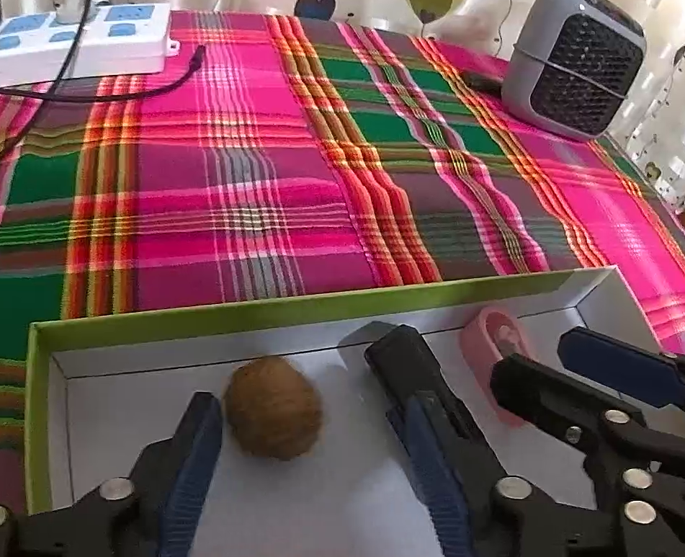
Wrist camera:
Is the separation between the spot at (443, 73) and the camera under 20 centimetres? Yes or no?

No

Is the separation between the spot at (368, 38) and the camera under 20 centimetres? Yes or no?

No

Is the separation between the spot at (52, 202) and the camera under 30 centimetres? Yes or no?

Yes

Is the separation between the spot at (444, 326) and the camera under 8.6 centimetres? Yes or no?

No

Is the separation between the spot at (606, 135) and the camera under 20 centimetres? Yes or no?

No

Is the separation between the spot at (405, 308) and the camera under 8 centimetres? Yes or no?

No

